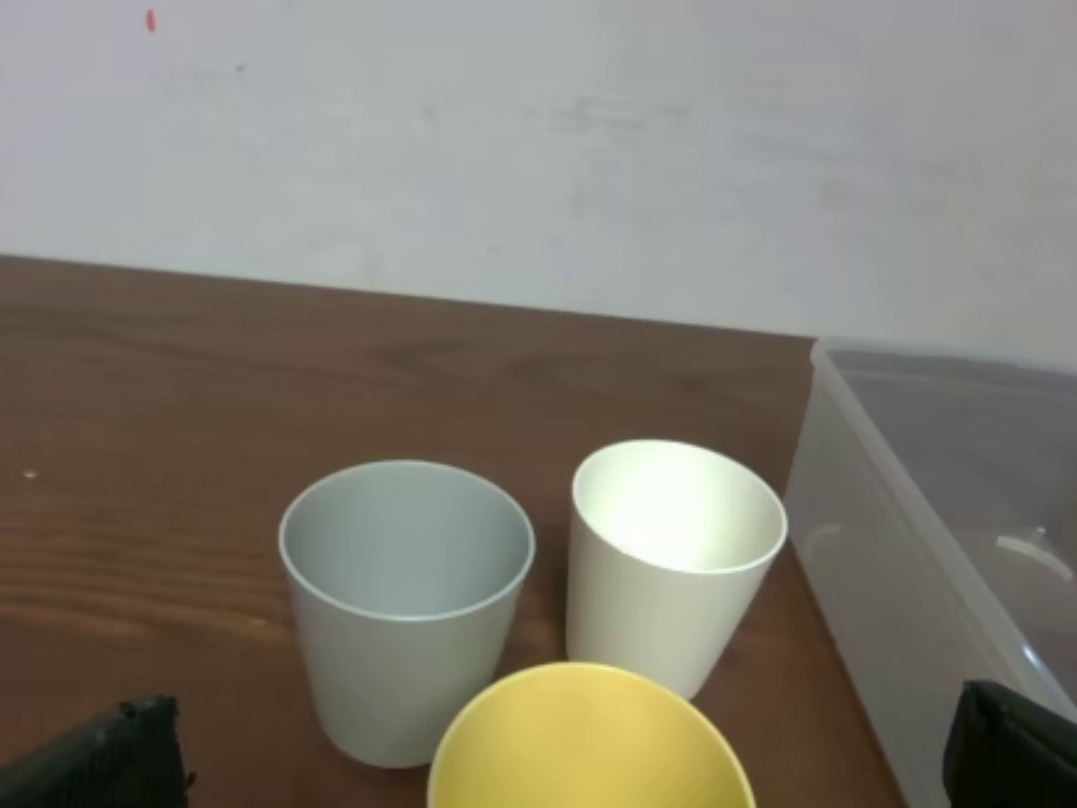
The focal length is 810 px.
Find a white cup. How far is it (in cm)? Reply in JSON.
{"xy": [678, 522], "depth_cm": 32.2}
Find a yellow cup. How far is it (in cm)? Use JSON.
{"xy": [589, 791], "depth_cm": 22.6}
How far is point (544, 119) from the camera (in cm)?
53.1
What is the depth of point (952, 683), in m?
0.250
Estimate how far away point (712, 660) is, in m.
0.295
